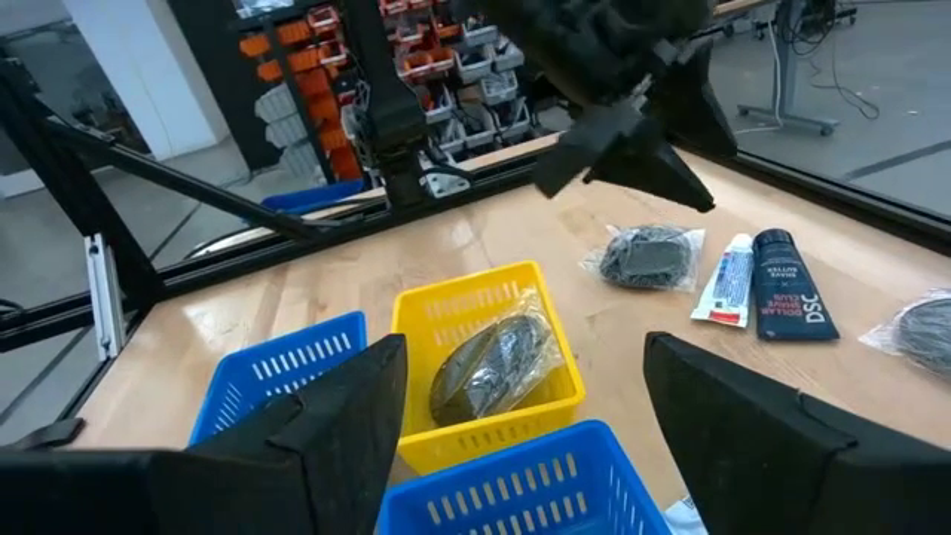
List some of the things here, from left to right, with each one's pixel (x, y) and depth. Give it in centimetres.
1. blue plastic basket: [242, 379], 35.9 cm
2. gray storage bin: [277, 103], 249.9 cm
3. gray storage bin: [283, 133], 257.4 cm
4. blue plastic basket: [302, 202], 239.7 cm
5. yellow plastic basket: [434, 320], 38.4 cm
6. gray storage bin: [470, 73], 211.0 cm
7. clear plastic bag: [497, 367], 30.4 cm
8. gray storage bin: [519, 127], 229.8 cm
9. blue plastic basket: [575, 479], 23.5 cm
10. clear plastic bag: [660, 257], 41.0 cm
11. white toothpaste tube: [725, 299], 35.5 cm
12. dark blue tube: [789, 306], 32.9 cm

